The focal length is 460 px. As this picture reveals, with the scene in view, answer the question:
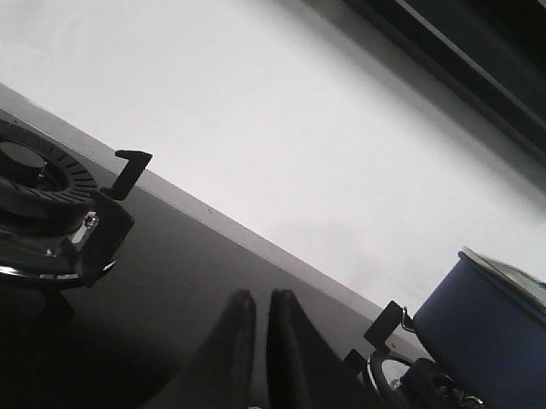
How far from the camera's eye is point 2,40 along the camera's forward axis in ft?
1.625

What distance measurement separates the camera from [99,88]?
0.530m

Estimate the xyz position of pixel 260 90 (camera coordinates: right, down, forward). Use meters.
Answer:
(-0.015, -0.140, 0.560)

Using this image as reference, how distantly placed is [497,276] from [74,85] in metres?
0.474

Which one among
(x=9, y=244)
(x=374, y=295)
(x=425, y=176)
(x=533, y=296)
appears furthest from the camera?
(x=374, y=295)

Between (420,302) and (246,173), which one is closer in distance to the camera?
(246,173)

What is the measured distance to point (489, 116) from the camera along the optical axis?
601 millimetres

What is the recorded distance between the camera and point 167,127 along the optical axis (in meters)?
0.557

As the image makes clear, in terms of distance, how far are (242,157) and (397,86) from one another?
218 mm

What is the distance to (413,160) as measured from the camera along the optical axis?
24.62 inches

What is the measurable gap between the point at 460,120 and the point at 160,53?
15.63 inches

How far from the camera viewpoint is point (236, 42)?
0.536 m

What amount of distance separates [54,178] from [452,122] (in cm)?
49.7

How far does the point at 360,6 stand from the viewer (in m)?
0.512

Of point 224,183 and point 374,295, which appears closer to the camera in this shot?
point 224,183

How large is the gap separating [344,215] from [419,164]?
122mm

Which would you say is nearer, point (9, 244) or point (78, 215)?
point (9, 244)

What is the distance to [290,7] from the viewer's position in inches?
21.00

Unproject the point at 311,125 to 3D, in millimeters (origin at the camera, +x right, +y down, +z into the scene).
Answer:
(49, -102, 585)

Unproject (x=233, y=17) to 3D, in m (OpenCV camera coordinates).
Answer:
(-0.046, -0.217, 0.527)

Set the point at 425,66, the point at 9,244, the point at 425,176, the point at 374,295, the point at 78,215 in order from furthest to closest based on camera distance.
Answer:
the point at 374,295 > the point at 425,176 > the point at 425,66 > the point at 78,215 > the point at 9,244

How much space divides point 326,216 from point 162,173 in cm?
22.8

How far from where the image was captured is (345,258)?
0.660m
